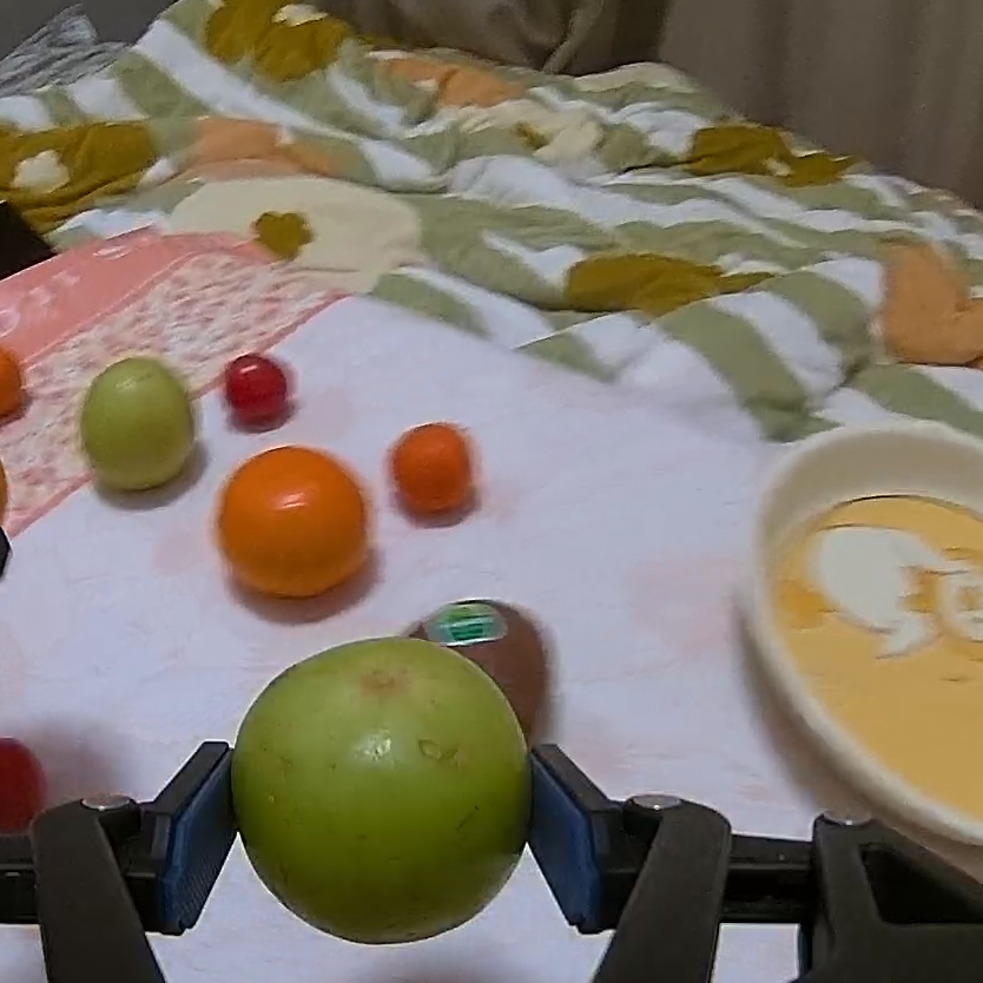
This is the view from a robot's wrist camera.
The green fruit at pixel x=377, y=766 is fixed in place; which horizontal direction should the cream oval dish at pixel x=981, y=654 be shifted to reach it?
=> left
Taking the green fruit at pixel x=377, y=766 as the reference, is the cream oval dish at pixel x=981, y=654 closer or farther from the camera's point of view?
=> farther
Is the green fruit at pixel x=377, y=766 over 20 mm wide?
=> yes
